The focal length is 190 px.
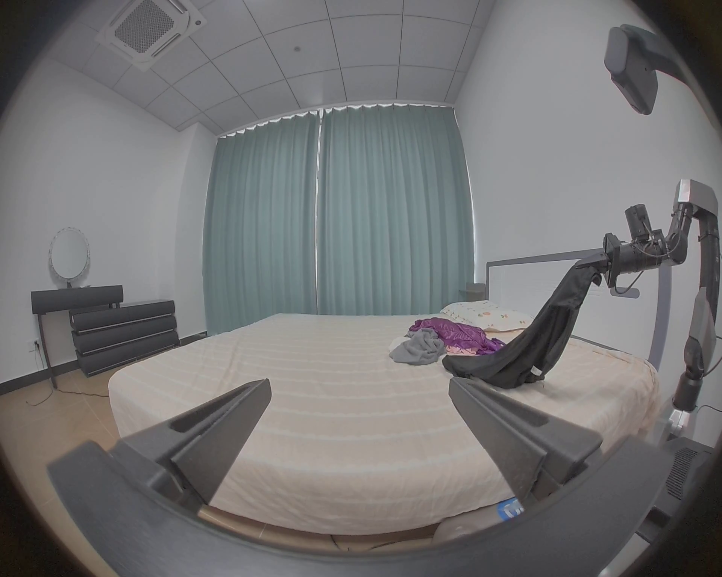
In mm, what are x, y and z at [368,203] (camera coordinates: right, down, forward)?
(84, -892, 1933)

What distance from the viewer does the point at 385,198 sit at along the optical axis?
191.8 centimetres

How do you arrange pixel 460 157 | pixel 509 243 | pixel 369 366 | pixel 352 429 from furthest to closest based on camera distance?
pixel 460 157 > pixel 509 243 > pixel 369 366 > pixel 352 429

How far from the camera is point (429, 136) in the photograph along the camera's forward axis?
1832 mm

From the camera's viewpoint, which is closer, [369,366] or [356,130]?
[369,366]

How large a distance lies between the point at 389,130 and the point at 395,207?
995 mm

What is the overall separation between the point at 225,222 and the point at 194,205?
524 mm

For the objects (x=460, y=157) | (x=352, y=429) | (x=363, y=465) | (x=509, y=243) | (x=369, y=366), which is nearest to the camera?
(x=363, y=465)

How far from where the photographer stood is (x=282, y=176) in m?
1.99

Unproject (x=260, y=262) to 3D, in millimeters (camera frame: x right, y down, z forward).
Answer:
(-1139, -298, 2068)

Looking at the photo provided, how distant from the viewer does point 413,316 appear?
1.60 m

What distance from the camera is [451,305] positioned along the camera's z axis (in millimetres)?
1541

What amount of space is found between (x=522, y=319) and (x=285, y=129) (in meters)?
3.11

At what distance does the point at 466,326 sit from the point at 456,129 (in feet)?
7.92

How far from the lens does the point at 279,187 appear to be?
2.00 meters

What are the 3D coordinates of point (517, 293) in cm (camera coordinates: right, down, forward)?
(112.2, 3.9, 116.3)

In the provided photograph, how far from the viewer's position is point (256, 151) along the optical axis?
2009mm

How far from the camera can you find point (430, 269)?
1.94m

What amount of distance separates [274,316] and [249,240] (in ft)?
3.55

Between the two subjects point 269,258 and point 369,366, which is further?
point 269,258

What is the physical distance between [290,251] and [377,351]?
1.60m

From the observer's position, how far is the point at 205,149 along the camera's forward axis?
1.89 m
